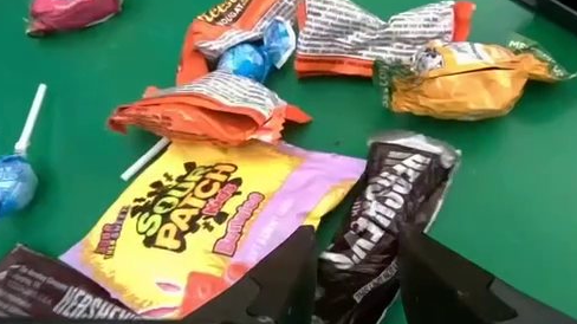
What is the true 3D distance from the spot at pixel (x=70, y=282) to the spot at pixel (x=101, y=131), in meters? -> Roughly 0.075 m in a straight line.
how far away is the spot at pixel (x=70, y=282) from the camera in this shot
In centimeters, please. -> 12.7 cm, roughly.
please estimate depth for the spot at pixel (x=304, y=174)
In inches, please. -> Somewhere near 5.1 in.
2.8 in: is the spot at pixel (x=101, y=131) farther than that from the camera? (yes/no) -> yes
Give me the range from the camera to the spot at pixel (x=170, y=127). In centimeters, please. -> The camera is 14.1 cm from the spot at pixel (x=170, y=127).
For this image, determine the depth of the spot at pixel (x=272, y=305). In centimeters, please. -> The depth is 6.2 cm.
